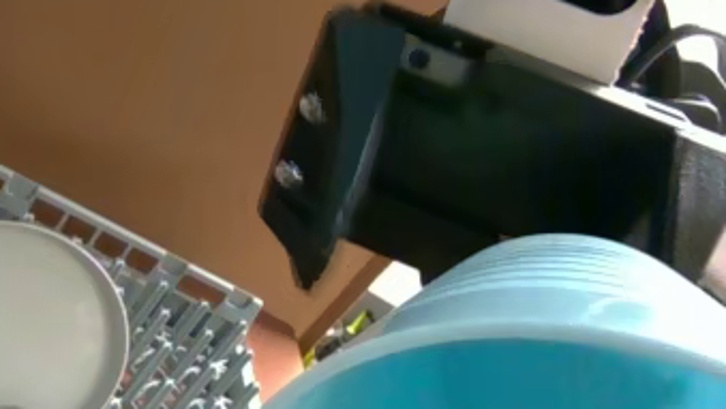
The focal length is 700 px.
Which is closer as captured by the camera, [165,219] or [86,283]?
[86,283]

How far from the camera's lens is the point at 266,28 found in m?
0.855

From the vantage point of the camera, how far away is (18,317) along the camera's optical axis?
472 millimetres

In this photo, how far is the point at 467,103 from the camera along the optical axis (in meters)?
0.195

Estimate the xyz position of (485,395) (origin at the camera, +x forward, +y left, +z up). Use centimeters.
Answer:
(13.7, -2.3, -3.7)

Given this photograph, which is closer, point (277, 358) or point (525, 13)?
point (525, 13)

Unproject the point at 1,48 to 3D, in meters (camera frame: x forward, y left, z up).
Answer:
(0.811, 0.447, 0.196)

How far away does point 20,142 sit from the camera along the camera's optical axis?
2.813 ft

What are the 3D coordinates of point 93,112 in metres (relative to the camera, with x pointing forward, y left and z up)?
(0.858, 0.346, 0.119)

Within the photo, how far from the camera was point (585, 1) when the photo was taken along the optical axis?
0.192 m

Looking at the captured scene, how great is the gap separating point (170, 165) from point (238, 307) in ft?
0.750

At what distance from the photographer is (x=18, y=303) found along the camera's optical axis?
468mm

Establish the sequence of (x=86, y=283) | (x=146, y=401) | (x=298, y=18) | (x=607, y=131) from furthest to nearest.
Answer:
(x=298, y=18)
(x=146, y=401)
(x=86, y=283)
(x=607, y=131)

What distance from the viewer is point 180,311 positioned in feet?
2.507

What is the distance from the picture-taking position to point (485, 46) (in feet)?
0.647

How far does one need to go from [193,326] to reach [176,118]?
28.2 cm

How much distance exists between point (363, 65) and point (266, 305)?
877mm

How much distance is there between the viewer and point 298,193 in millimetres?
180

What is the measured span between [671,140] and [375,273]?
2.835ft

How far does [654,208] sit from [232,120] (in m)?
0.754

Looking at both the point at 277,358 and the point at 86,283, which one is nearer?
the point at 86,283

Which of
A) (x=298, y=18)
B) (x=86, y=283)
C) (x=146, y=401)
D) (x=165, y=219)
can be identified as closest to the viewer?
(x=86, y=283)

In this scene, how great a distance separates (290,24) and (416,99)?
69.6 centimetres
